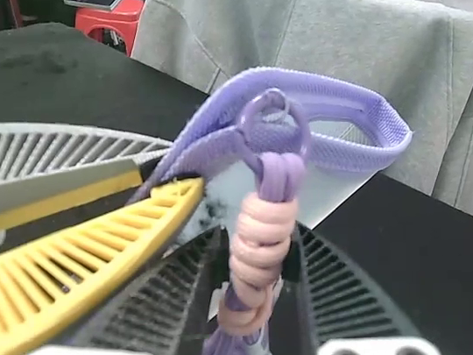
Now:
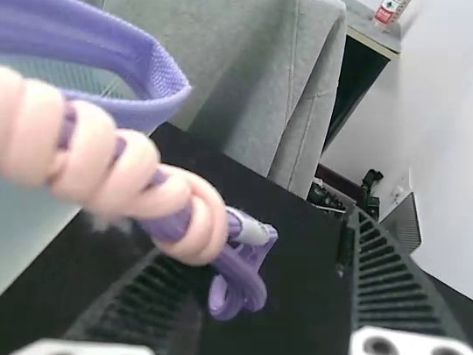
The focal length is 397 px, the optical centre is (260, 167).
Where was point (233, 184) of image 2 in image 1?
[399, 201]
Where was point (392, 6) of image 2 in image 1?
out of view
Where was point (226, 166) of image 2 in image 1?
[391, 185]
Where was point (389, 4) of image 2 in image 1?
out of view
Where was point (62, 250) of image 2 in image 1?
hidden
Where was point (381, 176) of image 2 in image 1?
out of view
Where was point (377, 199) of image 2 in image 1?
out of view
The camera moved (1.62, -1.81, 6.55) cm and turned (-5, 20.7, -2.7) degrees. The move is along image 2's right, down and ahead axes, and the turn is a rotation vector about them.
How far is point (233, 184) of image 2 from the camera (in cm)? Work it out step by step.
In image 1: (399, 201)
Lens distortion: small
Without the rotation = (399, 201) rotated by (5, -20.7, 2.7) degrees = (249, 168)
Shift in x = 249 - 233 = 16 px
Pixels from centre = 249 - 260 = -11 px
Depth = (focal length * move right - pixels from centre * move ahead) / shift = (397 * 1.62 - (-11) * 6.55) / 16 = (643.14 - (-72.05)) / 16 = 715.19 / 16 = 44.7 cm
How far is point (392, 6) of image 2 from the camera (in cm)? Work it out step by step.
In image 1: out of view, so can't triangulate
Depth ≈ 165.5 cm
